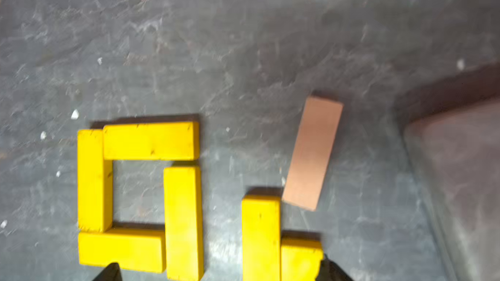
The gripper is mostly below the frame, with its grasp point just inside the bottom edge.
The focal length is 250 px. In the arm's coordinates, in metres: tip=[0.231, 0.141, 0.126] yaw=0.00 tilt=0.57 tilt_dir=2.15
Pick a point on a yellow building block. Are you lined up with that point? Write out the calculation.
Yellow building block: pixel (260, 207)
Spot straight below the gripper: (262, 210)
Gap right in the picture ≈ -0.002 m
Gap up in the picture ≈ 0.002 m
Picture right, in the arm's axes = (cos(yaw), sin(yaw)) = (cos(0.00), sin(0.00)) = (1.000, 0.000)
Picture up, in the arm's axes = (-sin(yaw), cos(yaw)) = (0.000, 1.000)
Move = gap right × picture right + gap up × picture up = -0.002 × (1.000, 0.000) + 0.002 × (0.000, 1.000) = (-0.002, 0.002) m
New position = tip + move = (0.231, 0.141) + (-0.002, 0.002) = (0.229, 0.143) m
Distance to move = √((-0.002)² + 0.002²) = 0.003 m
Lined up (within 0.02 m)? 0.003 < 0.02, so yes
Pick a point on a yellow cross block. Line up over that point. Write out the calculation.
Yellow cross block: pixel (182, 178)
Spot straight below the gripper: (262, 210)
Gap right in the picture ≈ -0.068 m
Gap up in the picture ≈ 0.020 m
Picture right, in the arm's axes = (cos(yaw), sin(yaw)) = (cos(0.00), sin(0.00)) = (1.000, 0.000)
Picture up, in the arm's axes = (-sin(yaw), cos(yaw)) = (0.000, 1.000)
Move = gap right × picture right + gap up × picture up = -0.068 × (1.000, 0.000) + 0.020 × (0.000, 1.000) = (-0.068, 0.020) m
New position = tip + move = (0.231, 0.141) + (-0.068, 0.020) = (0.163, 0.161) m
Distance to move = √((-0.068)² + 0.020²) = 0.071 m
Lined up to begin with (within 0.02 m)? 0.071 ≥ 0.02, so no
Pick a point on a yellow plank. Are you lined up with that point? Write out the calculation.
Yellow plank: pixel (94, 169)
Spot straight below the gripper: (262, 210)
Gap right in the picture ≈ -0.160 m
Gap up in the picture ≈ 0.023 m
Picture right, in the arm's axes = (cos(yaw), sin(yaw)) = (cos(0.00), sin(0.00)) = (1.000, 0.000)
Picture up, in the arm's axes = (-sin(yaw), cos(yaw)) = (0.000, 1.000)
Move = gap right × picture right + gap up × picture up = -0.160 × (1.000, 0.000) + 0.023 × (0.000, 1.000) = (-0.160, 0.023) m
New position = tip + move = (0.231, 0.141) + (-0.160, 0.023) = (0.071, 0.164) m
Distance to move = √((-0.160)² + 0.023²) = 0.162 m
Lined up (within 0.02 m)? 0.162 ≥ 0.02, so no
